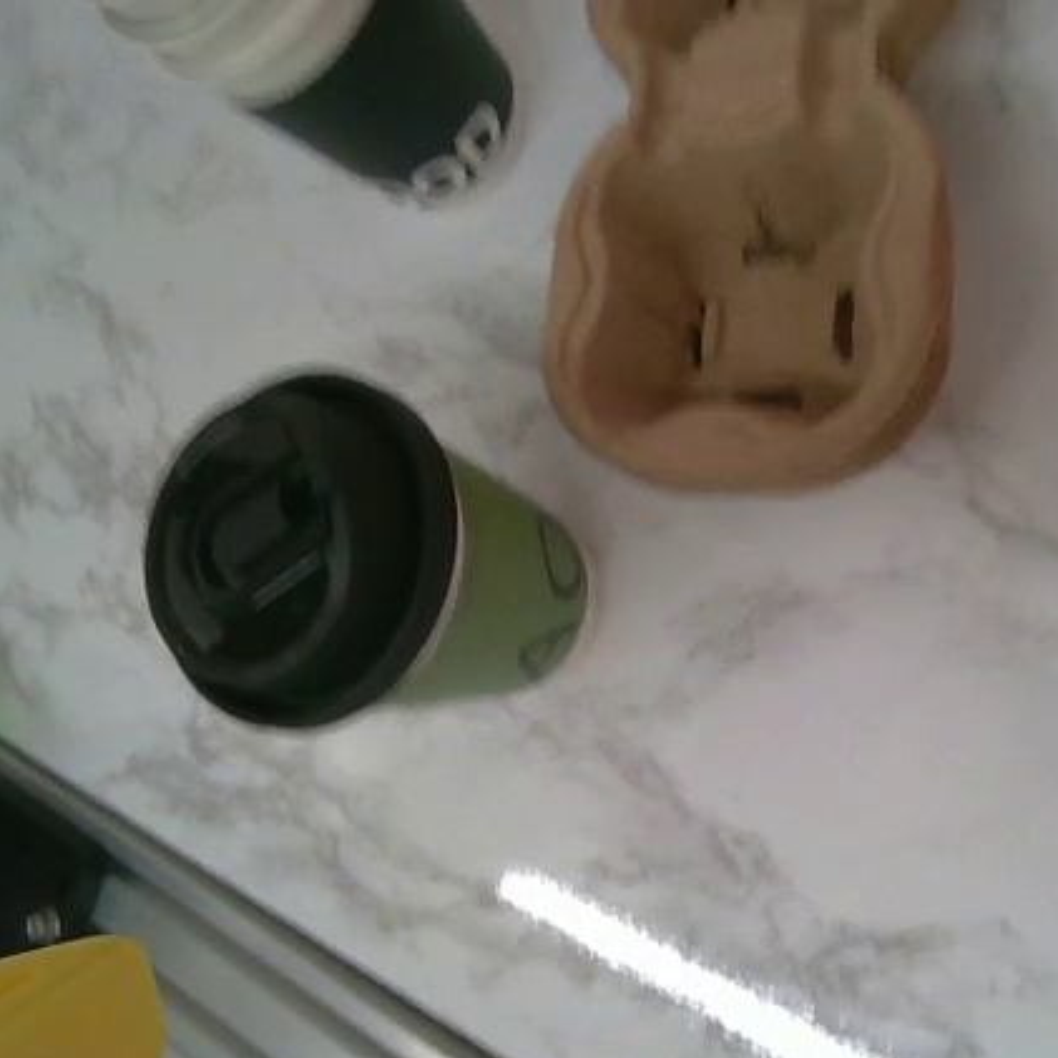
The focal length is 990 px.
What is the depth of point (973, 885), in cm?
26.7
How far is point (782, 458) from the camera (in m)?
0.239
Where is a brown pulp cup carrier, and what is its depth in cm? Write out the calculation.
Location: (747, 338)
Edges: (556, 245), (951, 245)
Size in pixels = 951 - 556 = 395 px
Actual size ≈ 10.5 cm
Distance = focal length * actual size / size in pixels = 990 * 10.5 / 395 = 26.3 cm
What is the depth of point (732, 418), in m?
0.246
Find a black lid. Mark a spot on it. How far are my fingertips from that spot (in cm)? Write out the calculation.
Where the fingertips would meet: pixel (644, 993), depth ≈ 9.3 cm
Black lid: pixel (300, 529), depth ≈ 21.9 cm
Forward = object depth - fingertip depth = 21.9 - 9.3 = 12.6 cm
Right of the fingertips ≈ -7.5 cm
Down from the fingertips ≈ -5.4 cm
Straight-line distance = sqrt(forward^2 + right^2 + down^2) = sqrt(12.6^2 + (-7.5)^2 + (-5.4)^2) = 15.6 cm
